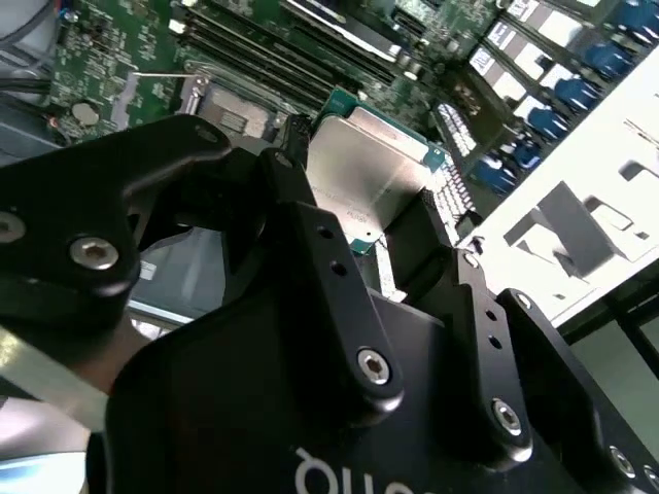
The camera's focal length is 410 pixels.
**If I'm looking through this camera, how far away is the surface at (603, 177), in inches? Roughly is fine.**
16 inches

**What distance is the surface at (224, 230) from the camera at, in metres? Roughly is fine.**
0.11 metres

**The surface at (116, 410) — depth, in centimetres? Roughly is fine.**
6 centimetres

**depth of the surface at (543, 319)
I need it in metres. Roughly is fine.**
0.12 metres

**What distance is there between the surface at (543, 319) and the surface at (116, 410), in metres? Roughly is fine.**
0.11 metres

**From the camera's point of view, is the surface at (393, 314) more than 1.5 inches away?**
Yes

